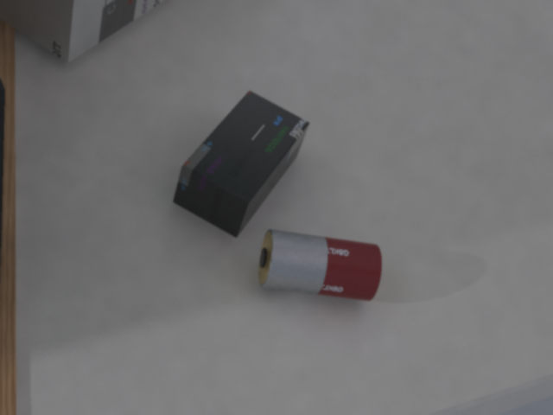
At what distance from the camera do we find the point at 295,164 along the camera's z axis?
0.435 m

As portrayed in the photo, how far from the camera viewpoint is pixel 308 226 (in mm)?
409

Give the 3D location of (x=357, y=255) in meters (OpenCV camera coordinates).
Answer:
(0.035, 0.021, 0.370)

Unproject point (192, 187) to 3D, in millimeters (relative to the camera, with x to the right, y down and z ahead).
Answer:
(-38, -9, 384)

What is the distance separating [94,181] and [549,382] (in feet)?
0.753

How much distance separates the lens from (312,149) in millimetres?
446

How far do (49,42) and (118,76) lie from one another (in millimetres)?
38

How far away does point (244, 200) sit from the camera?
0.374m

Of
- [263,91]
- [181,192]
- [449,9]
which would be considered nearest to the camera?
[181,192]

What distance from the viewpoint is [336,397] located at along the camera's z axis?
35.1 centimetres

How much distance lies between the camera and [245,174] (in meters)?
0.384

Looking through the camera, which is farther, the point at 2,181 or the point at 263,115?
the point at 263,115

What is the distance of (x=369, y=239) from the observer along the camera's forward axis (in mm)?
414

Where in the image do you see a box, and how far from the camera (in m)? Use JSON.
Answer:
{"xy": [240, 163], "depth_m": 0.387}

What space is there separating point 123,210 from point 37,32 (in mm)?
116

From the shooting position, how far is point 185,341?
350 millimetres

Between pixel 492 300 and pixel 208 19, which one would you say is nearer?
pixel 492 300

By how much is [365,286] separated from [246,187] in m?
0.068
